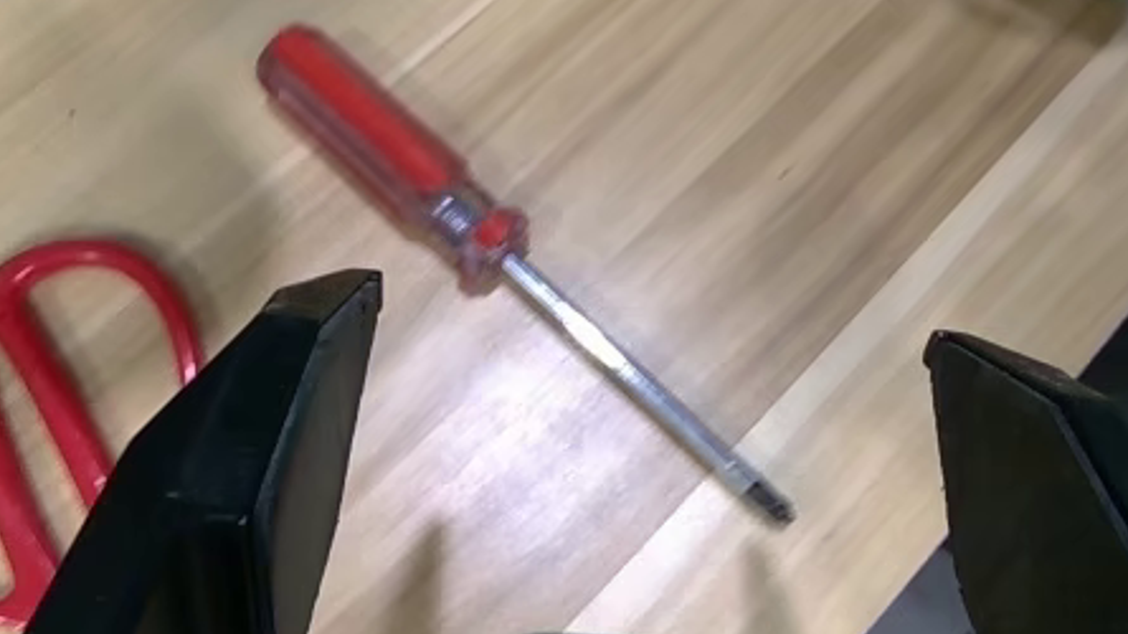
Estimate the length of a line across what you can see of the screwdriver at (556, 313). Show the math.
Physical span ≈ 17.2 cm
Endpoints: (277, 38), (750, 504)
Span in the image = sqrt((750 - 277)^2 + (504 - 38)^2) = 664 px
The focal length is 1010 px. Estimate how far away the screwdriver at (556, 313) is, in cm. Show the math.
Distance = focal length * physical span / span in the image = 1010 * 17.2 / 664 = 26.2 cm
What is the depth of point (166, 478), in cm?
8.2
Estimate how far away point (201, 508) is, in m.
0.079
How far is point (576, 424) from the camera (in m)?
0.249
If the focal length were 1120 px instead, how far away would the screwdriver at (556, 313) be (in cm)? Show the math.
Distance = focal length * physical span / span in the image = 1120 * 17.2 / 664 = 29.0 cm
